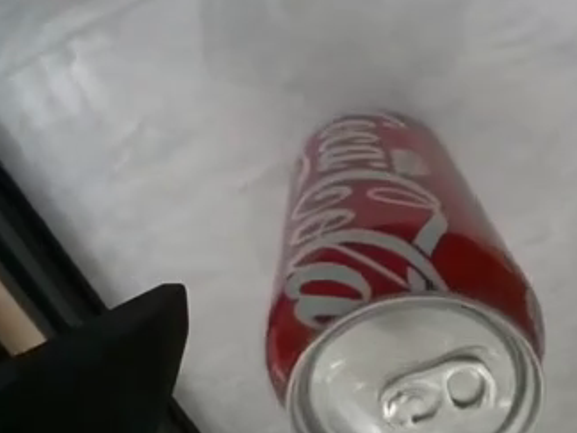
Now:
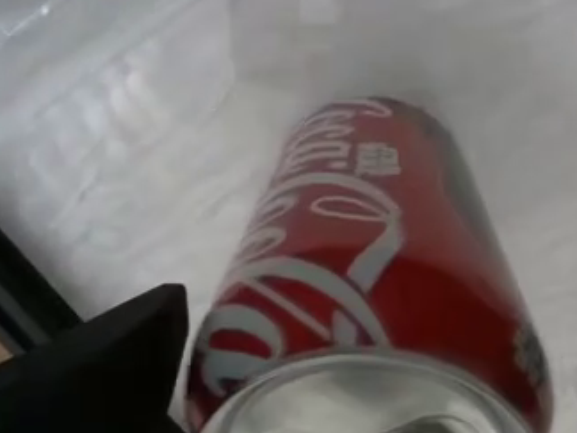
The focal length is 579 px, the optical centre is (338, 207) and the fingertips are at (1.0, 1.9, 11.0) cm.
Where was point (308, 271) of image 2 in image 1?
[384, 240]
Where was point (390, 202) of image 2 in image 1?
[430, 195]
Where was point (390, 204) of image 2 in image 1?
[431, 196]
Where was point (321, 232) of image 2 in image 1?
[386, 213]
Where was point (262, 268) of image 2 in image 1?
[342, 236]
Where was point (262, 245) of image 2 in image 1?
[333, 220]
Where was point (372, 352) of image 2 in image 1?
[437, 295]
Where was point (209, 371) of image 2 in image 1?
[302, 312]
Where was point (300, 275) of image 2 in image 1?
[377, 242]
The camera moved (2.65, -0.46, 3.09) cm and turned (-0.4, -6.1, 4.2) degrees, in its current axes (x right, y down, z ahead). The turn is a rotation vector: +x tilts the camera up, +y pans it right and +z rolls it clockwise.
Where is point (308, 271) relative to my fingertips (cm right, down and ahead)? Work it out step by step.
Same point in image 1: (384, 240)
Lens distortion: small
Corrected for the turn = (384, 240) rotated by (0.4, 6.1, -4.2) degrees = (449, 231)
Shift in x = 449 - 308 = 141 px
Pixels from centre = 449 - 338 = 111 px
Depth = (focal length * move right - pixels from centre * move ahead) / shift = (579 * 2.65 - 111 * 3.09) / 141 = (1534.35 - 342.99) / 141 = 1191.36 / 141 = 8.4 cm
Right of the camera = (x - centre x) * depth / focal length = (308 - 338) * 8.4 / 579 = -0.4 cm
Down from the camera = (y - centre y) * depth / focal length = (271 - 207) * 8.4 / 579 = 0.9 cm
From the fingertips = (right, down, depth) - fingertips = (-0.4, 0.9, 8.4) - (1.0, 1.9, 11.0) = (-1.4, -1.0, -2.6) cm
Would closing now pinch that exact spot? maybe
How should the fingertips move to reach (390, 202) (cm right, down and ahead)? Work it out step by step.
Same point in image 1: (430, 195)
Lens distortion: small
Corrected for the turn = (430, 195) rotated by (0.4, 6.1, -4.2) degrees = (493, 181)
Shift in x = 493 - 390 = 103 px
Pixels from centre = 493 - 338 = 155 px
Depth = (focal length * move right - pixels from centre * move ahead) / shift = (579 * 2.65 - 155 * 3.09) / 103 = (1534.35 - 478.95) / 103 = 1055.4 / 103 = 10.2 cm
Right of the camera = (x - centre x) * depth / focal length = (390 - 338) * 10.2 / 579 = 0.9 cm
Down from the camera = (y - centre y) * depth / focal length = (202 - 207) * 10.2 / 579 = -0.1 cm
From the fingertips = (right, down, depth) - fingertips = (0.9, -0.1, 10.2) - (1.0, 1.9, 11.0) = (-0.1, -2.0, -0.8) cm
Would closing now pinch that exact spot? no
